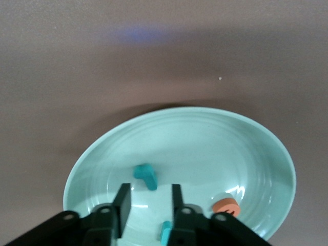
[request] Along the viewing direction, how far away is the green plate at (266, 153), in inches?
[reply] 6.5 inches, roughly.
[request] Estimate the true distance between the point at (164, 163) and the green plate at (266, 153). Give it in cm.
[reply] Close to 8.7 centimetres.
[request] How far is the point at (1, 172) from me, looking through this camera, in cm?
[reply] Maybe 17.4 centimetres.
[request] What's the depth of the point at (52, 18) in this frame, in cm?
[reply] About 12.5 centimetres.
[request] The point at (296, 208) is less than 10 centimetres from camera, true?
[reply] Nope
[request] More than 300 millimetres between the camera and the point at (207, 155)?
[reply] Nope
